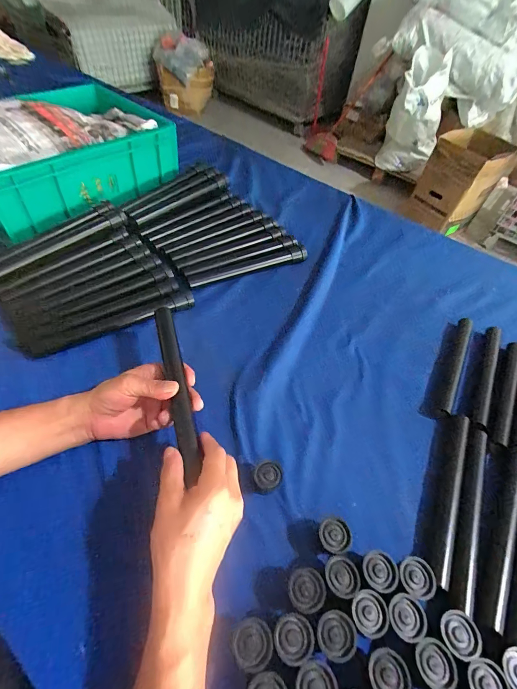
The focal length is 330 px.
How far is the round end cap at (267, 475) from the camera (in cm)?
39.8
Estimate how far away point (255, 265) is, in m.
0.621
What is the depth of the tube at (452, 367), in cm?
53.9
